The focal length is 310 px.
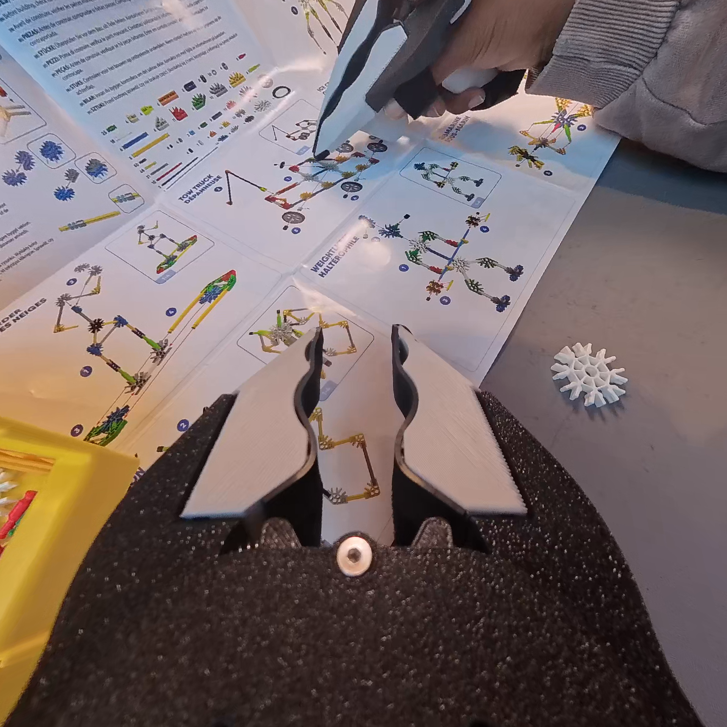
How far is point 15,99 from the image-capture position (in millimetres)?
203

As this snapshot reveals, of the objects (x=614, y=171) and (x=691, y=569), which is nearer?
(x=691, y=569)

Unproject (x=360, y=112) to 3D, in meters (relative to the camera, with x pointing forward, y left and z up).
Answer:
(0.222, 0.002, 0.182)

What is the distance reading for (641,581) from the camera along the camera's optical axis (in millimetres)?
137

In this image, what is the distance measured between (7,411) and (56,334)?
0.167ft

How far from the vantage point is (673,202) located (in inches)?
9.37

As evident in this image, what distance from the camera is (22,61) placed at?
0.204 m

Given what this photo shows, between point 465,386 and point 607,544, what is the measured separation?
0.051 metres

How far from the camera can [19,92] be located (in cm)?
20.4

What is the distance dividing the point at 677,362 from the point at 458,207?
17.7 centimetres

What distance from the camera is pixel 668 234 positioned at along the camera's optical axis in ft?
0.736

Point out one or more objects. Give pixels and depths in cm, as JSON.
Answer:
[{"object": "grey table", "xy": [629, 511], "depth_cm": 14.9}, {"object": "unfolded instruction sheet", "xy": [244, 244], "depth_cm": 23.0}]

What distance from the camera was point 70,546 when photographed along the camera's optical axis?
113 millimetres

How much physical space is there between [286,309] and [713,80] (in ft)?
1.038

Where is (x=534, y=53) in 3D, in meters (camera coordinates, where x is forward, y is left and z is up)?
(0.222, -0.124, 0.226)

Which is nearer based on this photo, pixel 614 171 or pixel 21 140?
pixel 21 140

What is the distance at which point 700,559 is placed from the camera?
140 mm
